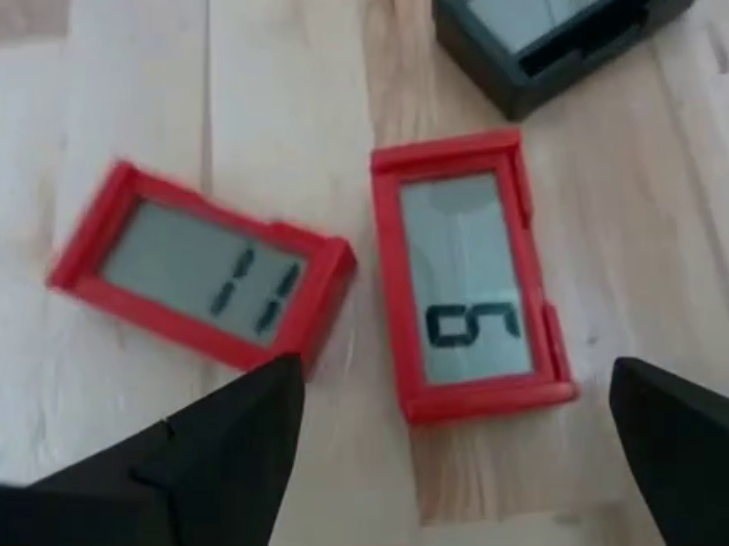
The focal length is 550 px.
Q1. Is the grey display at pixel (212, 273) to the gripper's left or to its right?
A1. left

Q2. What advance is still needed to bring the fingertips level with the grey display at pixel (212, 273) in centimetres?
A2. 2.1 cm

